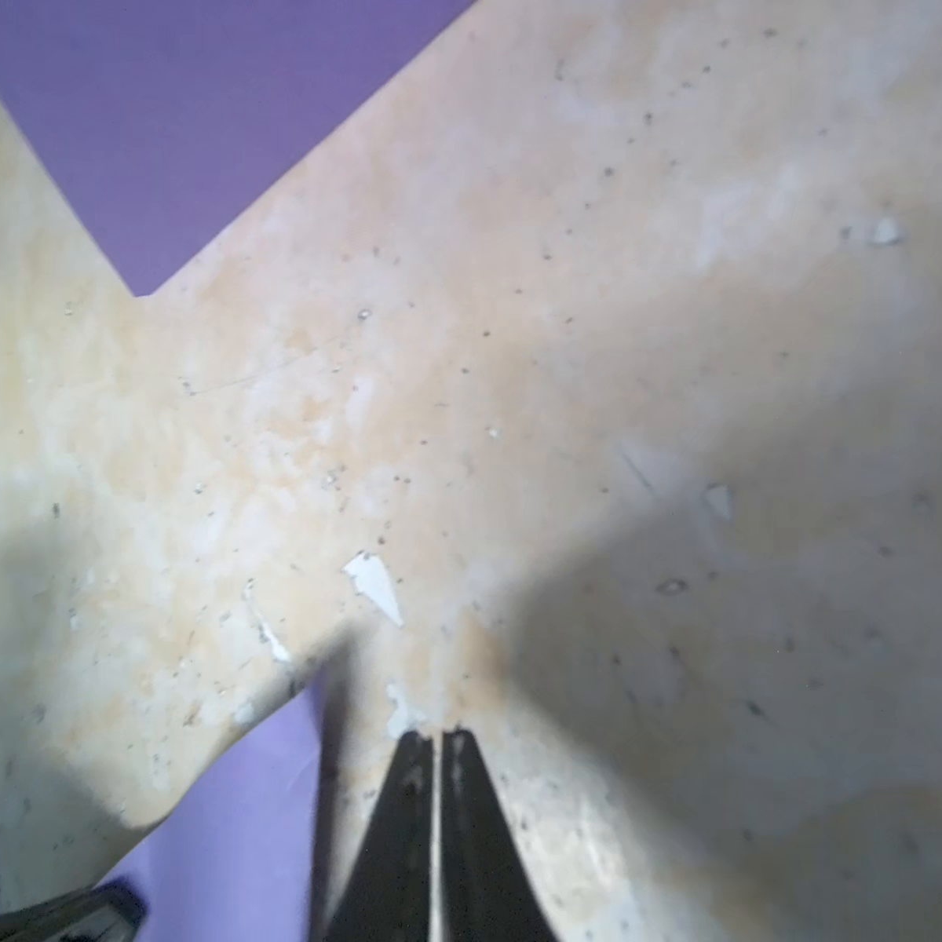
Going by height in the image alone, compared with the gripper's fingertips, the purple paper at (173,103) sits higher.
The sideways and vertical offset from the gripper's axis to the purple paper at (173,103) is 5.7 centimetres to the left and 10.2 centimetres up.
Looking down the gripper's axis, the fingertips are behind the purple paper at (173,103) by 7.7 centimetres.
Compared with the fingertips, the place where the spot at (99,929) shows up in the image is lower.
